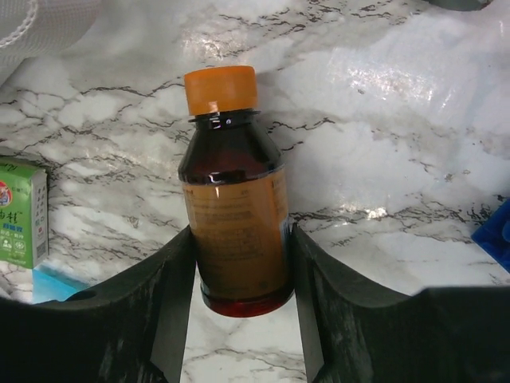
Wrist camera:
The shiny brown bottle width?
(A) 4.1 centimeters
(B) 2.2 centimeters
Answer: A
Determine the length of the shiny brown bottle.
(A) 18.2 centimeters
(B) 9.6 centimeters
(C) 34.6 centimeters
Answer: B
